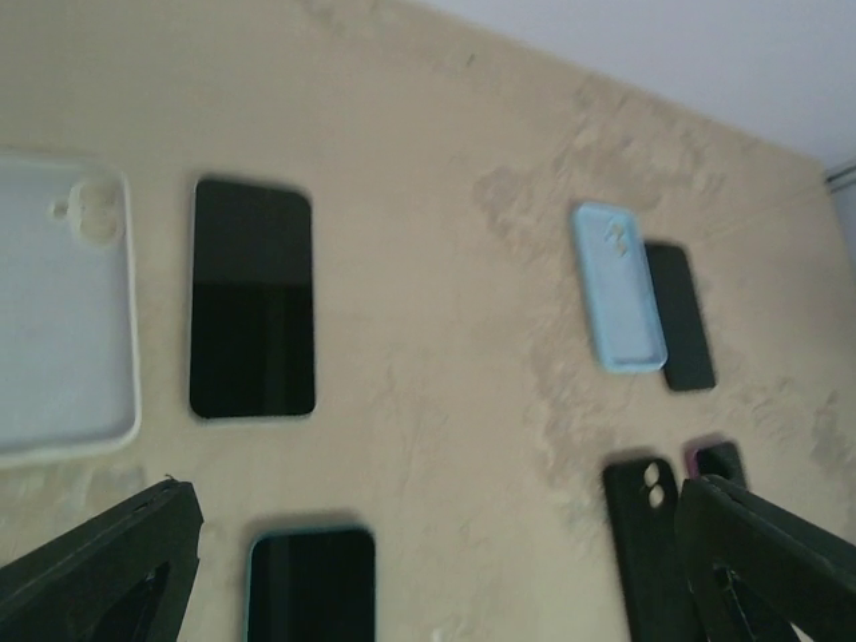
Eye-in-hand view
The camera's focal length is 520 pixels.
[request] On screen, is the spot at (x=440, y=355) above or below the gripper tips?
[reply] above
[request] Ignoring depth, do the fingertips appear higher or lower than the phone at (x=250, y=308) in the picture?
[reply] lower
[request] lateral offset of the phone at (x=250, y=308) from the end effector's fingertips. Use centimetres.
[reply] left by 10.7 cm
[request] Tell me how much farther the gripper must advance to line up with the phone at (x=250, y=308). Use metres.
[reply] 0.204 m
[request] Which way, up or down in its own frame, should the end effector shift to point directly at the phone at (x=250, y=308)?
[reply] down
